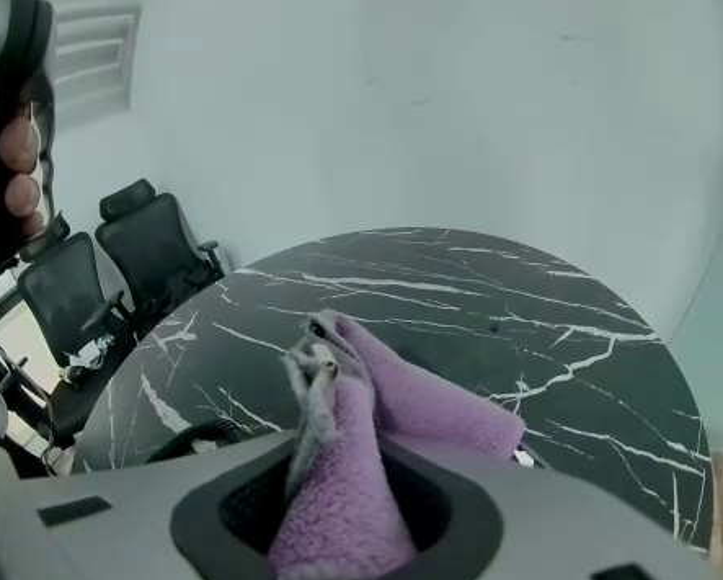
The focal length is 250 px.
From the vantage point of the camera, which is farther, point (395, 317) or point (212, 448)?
point (395, 317)

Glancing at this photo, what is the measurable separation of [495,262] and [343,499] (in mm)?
418

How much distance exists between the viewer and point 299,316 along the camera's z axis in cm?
34.6

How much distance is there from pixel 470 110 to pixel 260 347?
26.05 inches

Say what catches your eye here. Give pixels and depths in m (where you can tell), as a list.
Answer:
- black cord (193, 432)
- cloth (351, 450): 0.071 m

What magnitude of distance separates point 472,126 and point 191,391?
0.74m

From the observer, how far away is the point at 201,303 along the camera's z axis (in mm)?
432

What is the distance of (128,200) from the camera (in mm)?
1042

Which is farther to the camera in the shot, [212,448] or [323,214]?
[323,214]

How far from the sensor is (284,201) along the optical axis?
34.68 inches

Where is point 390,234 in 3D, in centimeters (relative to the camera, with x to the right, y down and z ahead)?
(6.7, -12.6, 55.4)

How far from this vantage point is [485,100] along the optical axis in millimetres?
470

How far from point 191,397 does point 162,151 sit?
157.5 cm

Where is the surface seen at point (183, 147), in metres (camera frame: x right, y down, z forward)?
(-0.883, -0.745, 0.987)

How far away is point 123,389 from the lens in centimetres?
25.1

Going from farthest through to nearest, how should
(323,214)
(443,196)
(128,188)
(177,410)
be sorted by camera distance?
(128,188) → (323,214) → (443,196) → (177,410)

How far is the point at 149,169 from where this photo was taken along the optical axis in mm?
1208

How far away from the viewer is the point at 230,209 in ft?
3.46
